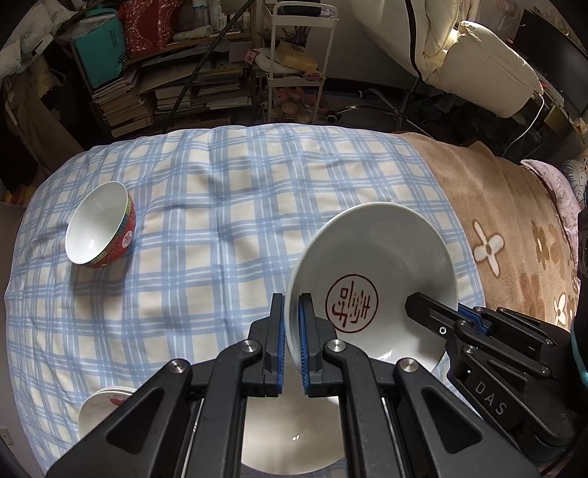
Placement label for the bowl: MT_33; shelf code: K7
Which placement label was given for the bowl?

The bowl's placement label is MT_33.

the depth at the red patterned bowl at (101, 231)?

23.2 cm

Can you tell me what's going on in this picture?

A black gripper reaches over a surface covered with blue and white checked fabric, with several white bowls on it and a cluttered room behind.

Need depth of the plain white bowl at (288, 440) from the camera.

17.4 cm

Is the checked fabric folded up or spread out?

It is spread out.

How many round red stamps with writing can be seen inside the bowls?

Just one.

